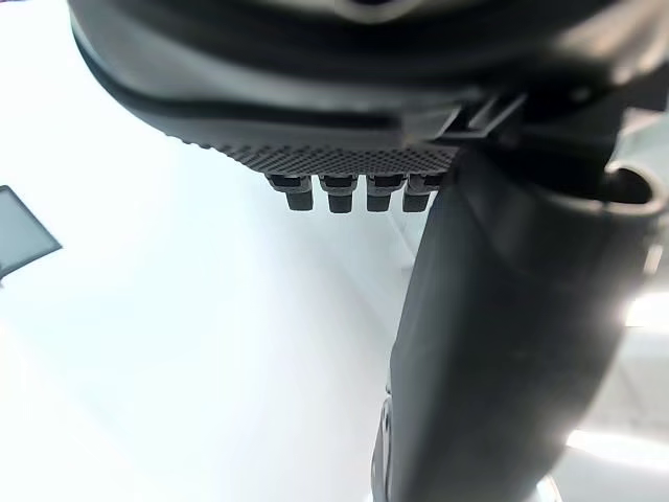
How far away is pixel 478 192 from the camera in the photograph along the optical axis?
0.159ft

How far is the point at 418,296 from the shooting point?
0.065 meters

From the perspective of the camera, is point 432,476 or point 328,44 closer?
point 328,44

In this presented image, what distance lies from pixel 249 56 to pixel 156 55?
0.046 feet

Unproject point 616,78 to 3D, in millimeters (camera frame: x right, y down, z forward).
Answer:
(38, -26, 44)

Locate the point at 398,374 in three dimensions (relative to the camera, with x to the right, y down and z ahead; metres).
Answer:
(0.011, 0.025, 0.072)

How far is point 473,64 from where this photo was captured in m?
0.043

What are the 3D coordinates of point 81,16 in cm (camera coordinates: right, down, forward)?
(-3.9, -3.7, 4.4)

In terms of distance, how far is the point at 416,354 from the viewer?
0.210 feet

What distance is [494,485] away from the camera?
2.48 inches

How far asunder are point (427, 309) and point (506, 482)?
1.51 inches

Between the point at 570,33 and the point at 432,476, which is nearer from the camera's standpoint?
the point at 570,33

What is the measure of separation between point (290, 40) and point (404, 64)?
1.6 centimetres

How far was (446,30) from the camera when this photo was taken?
1.60 inches

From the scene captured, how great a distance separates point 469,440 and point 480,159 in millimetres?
51

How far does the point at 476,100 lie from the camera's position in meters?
0.046

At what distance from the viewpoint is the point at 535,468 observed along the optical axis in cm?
6.0

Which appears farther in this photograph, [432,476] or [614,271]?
[432,476]

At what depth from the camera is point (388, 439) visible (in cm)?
8.0
